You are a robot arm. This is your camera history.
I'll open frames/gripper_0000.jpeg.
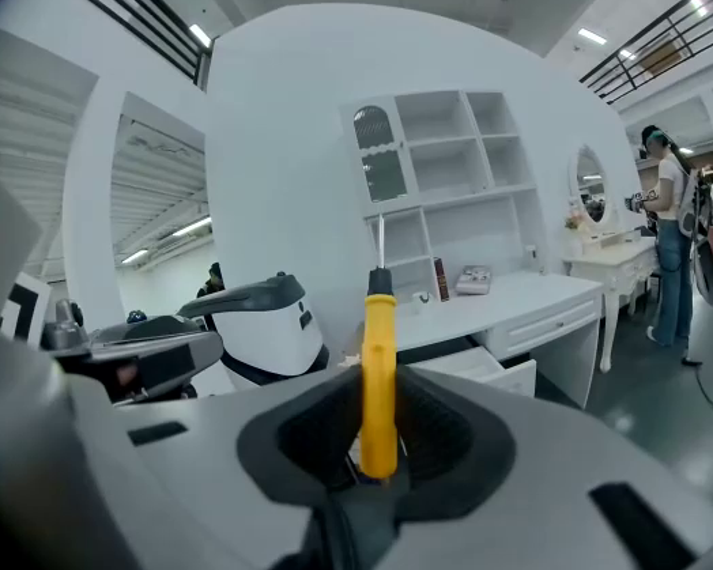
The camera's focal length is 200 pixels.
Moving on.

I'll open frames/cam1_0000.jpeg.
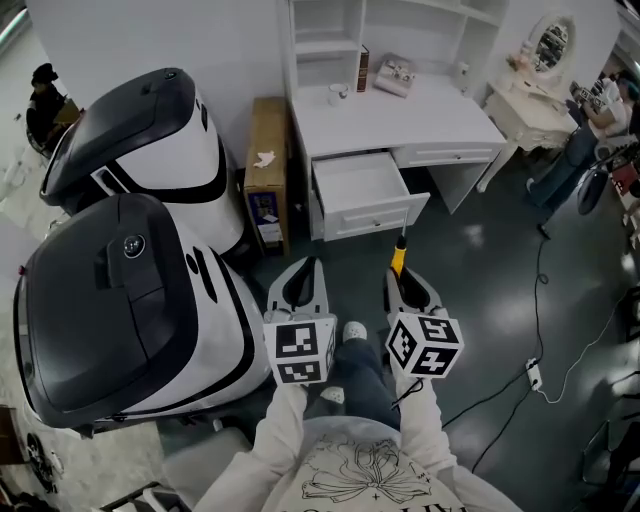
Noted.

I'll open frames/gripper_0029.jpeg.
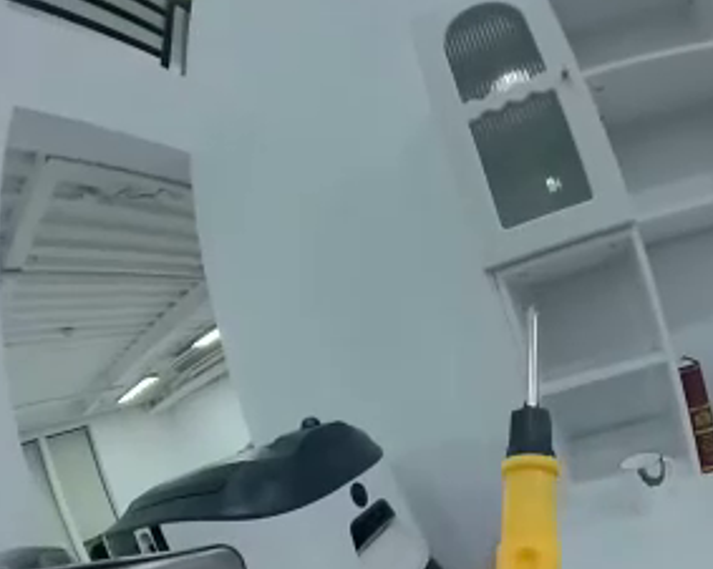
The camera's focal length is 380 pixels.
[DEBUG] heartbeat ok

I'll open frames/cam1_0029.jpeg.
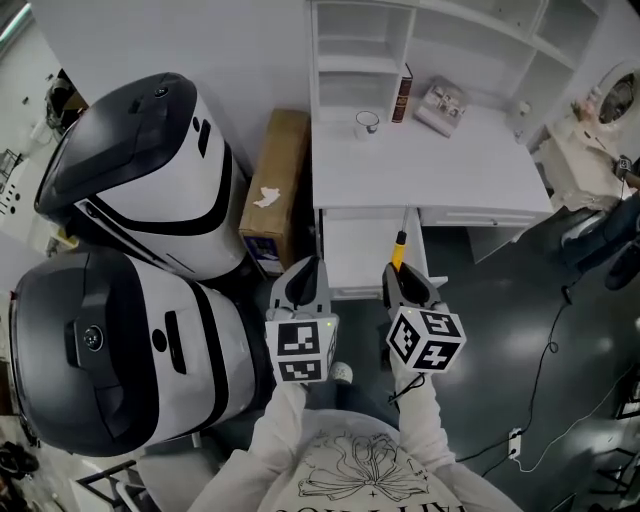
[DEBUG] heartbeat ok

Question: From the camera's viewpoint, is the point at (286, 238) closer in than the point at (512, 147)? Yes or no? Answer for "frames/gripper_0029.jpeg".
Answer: No

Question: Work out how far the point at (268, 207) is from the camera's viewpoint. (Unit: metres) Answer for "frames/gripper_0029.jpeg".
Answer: 1.511

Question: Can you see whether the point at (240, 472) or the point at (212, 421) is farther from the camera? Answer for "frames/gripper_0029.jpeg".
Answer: point at (212, 421)

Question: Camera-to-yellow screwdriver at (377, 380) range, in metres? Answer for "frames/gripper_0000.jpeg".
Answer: 0.107

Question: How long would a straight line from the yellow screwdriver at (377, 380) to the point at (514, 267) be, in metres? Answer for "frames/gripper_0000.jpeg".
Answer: 1.472

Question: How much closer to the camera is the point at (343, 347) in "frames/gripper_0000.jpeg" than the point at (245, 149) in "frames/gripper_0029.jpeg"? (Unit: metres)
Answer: 0.232

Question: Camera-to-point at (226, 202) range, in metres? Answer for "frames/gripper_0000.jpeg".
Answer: 1.348

